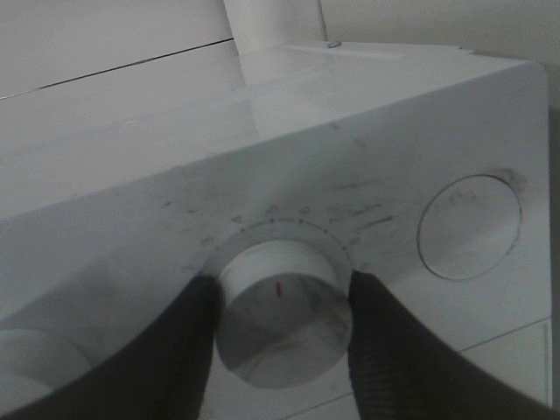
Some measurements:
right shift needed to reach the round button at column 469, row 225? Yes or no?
Yes.

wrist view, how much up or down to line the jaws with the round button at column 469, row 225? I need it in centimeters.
Up by 1.4 centimeters.

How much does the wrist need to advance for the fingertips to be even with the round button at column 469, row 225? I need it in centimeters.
Roughly 2.1 centimeters.

